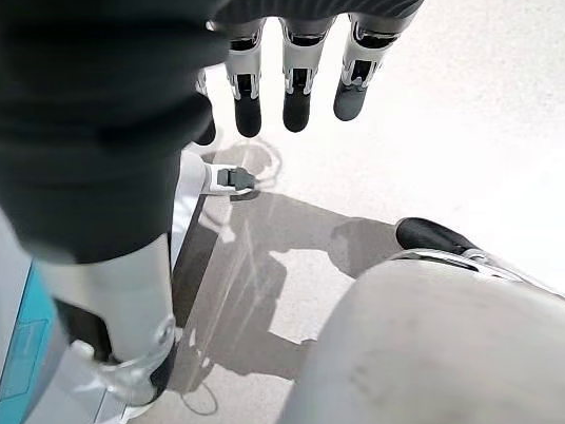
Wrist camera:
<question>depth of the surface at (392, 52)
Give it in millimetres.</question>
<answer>Estimated at 681 mm.</answer>
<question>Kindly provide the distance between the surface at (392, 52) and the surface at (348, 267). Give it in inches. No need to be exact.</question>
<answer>I'd say 18 in.</answer>
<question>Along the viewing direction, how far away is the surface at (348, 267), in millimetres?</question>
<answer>Approximately 717 mm.</answer>
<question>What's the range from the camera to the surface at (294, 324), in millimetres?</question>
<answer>The depth is 757 mm.</answer>
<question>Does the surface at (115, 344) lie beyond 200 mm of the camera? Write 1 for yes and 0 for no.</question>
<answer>0</answer>
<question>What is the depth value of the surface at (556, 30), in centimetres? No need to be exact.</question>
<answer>About 56 cm.</answer>
